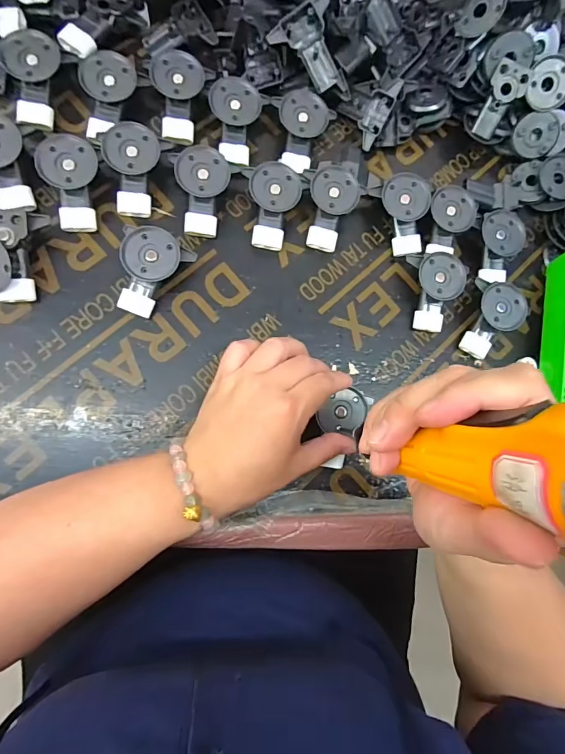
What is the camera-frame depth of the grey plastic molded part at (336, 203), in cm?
36.2
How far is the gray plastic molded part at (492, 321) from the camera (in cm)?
37.9
